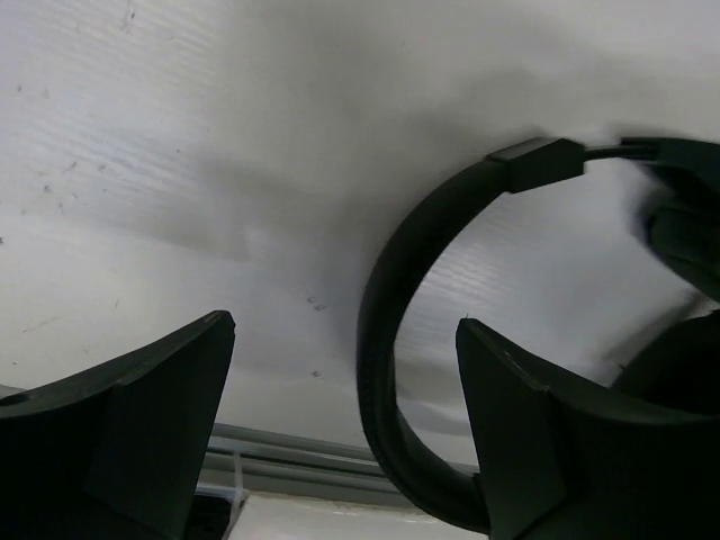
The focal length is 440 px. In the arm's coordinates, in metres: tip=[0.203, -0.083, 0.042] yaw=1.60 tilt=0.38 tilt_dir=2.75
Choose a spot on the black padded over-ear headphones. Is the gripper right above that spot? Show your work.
Black padded over-ear headphones: at (668, 390)
Where the gripper would land: (331, 270)
Gap right in the image ≈ 0.158 m
Gap up in the image ≈ -0.066 m
Image right, in the arm's axes = (cos(yaw), sin(yaw)) = (cos(1.60), sin(1.60)) = (-0.029, 1.000)
Image up, in the arm's axes = (-sin(yaw), cos(yaw)) = (-1.000, -0.029)
Move = gap right × image right + gap up × image up = 0.158 × (-0.029, 1.000) + (-0.066) × (-1.000, -0.029) = (0.061, 0.160) m
New position = tip + move = (0.203, -0.083) + (0.061, 0.160) = (0.264, 0.077) m
Distance to move = √(0.061² + 0.160²) = 0.171 m
Lined up (within 0.02 m)? 0.171 ≥ 0.02, so no
